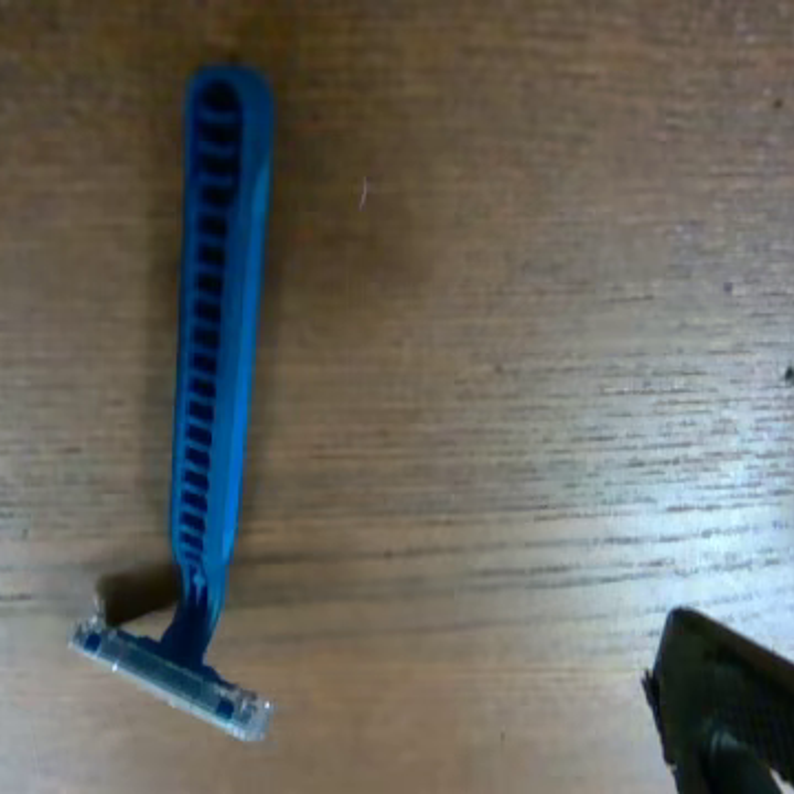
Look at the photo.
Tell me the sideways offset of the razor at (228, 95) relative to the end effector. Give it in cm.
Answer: 1.1 cm to the left
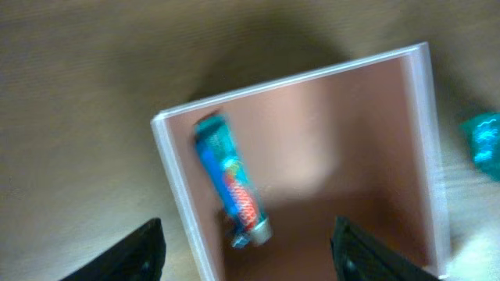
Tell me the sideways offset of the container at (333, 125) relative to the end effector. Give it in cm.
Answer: 9.1 cm to the right
